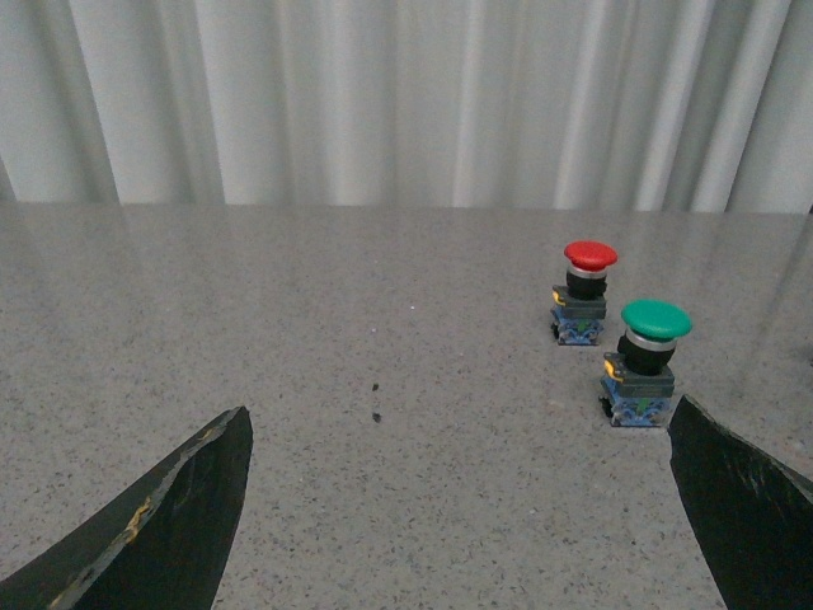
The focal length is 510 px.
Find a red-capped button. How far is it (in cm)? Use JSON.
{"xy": [588, 254], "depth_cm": 37.4}
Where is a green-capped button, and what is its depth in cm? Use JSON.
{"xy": [658, 320], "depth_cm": 29.2}
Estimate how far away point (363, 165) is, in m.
0.69
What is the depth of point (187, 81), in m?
0.66
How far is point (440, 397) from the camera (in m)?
0.35
